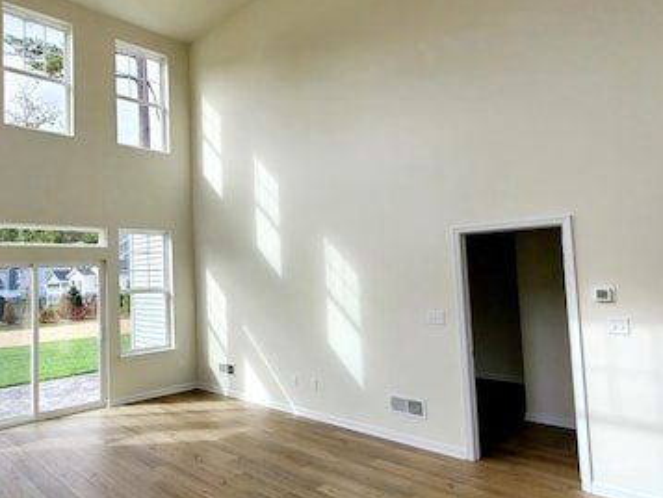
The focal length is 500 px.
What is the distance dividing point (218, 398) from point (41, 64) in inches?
186

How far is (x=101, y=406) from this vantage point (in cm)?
575

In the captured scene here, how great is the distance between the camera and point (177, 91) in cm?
693

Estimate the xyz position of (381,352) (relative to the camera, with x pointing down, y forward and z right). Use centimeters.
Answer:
(100, 503, 44)

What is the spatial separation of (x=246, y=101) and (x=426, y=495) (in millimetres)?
4767

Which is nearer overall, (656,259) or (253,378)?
(656,259)

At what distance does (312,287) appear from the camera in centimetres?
560

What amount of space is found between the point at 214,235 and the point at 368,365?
9.23 feet

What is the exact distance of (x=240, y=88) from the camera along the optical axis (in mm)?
6380

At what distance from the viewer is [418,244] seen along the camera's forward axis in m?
4.82

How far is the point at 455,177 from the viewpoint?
4.63 metres

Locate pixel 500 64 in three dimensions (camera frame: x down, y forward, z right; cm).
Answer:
(-151, 442, 132)

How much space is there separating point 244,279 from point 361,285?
1785 millimetres

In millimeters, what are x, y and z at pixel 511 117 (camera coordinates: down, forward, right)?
(-1054, 4380, 1392)

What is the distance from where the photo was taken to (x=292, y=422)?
5430 millimetres

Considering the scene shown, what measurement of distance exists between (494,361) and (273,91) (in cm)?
432

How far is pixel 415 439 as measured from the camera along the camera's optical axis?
15.8 feet

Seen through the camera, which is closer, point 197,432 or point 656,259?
point 656,259

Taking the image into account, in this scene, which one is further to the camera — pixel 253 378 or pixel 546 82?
pixel 253 378

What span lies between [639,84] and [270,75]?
369 cm

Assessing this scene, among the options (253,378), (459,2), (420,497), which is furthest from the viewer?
(253,378)

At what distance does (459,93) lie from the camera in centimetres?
462

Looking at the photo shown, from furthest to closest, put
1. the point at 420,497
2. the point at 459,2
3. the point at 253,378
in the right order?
the point at 253,378, the point at 459,2, the point at 420,497
